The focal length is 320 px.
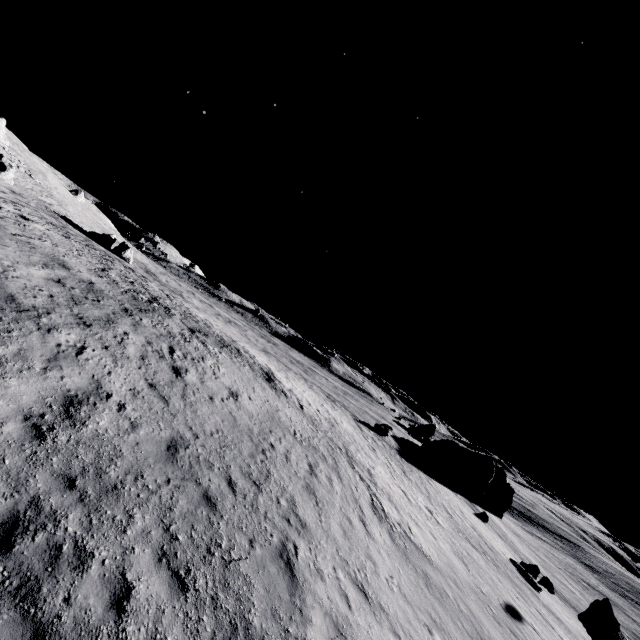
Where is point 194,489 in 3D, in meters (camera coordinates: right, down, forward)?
(-3.14, 4.25, 8.02)

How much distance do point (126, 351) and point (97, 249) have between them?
23.4 metres

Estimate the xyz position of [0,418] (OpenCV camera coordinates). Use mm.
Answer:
(-6299, 1942, 6309)

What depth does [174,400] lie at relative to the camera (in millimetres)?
11039

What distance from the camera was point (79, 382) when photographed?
8.56m

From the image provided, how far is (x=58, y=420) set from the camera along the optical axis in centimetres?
715

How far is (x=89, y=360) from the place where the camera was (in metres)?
9.64

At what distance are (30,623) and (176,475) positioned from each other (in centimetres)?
386

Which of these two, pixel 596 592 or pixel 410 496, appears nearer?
pixel 410 496

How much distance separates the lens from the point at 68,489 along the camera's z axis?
600 centimetres

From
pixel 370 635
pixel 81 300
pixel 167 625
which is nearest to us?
pixel 167 625

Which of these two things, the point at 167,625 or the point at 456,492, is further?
the point at 456,492

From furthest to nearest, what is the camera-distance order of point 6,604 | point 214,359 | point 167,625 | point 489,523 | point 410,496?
point 489,523 > point 410,496 > point 214,359 > point 167,625 > point 6,604

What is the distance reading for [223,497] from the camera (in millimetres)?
8453

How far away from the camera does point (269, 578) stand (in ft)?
23.6

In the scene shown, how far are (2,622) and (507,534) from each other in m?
58.7

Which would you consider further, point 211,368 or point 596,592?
point 596,592

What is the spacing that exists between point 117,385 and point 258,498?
17.6 ft

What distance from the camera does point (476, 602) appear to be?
15289mm

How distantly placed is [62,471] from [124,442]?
5.39 feet

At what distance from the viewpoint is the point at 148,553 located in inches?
233

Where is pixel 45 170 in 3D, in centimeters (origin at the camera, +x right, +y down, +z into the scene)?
(-5278, -2875, 6153)

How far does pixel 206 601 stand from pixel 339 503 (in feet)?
26.5
